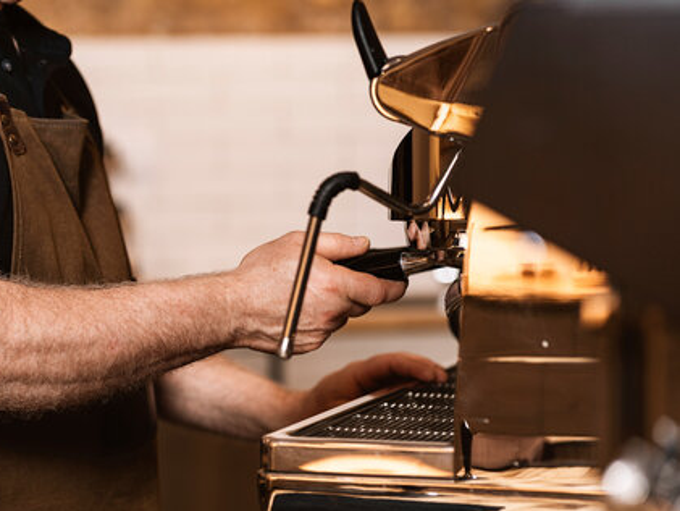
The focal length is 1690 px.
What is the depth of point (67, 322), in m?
1.675
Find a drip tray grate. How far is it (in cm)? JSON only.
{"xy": [394, 418], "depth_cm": 166.6}
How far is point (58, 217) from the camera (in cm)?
190.4
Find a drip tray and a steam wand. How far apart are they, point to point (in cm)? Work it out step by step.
Drip tray: at (373, 435), depth ≈ 153.7 cm
Steam wand: at (317, 223), depth ≈ 141.8 cm
Offset across the image ≈ 19.6 cm
Depth offset = 153.7 − 141.8 = 11.9 cm
Straight-line distance = √(offset across the image² + depth offset²) = √(19.6² + 11.9²) = 22.9 cm
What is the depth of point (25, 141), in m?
1.868
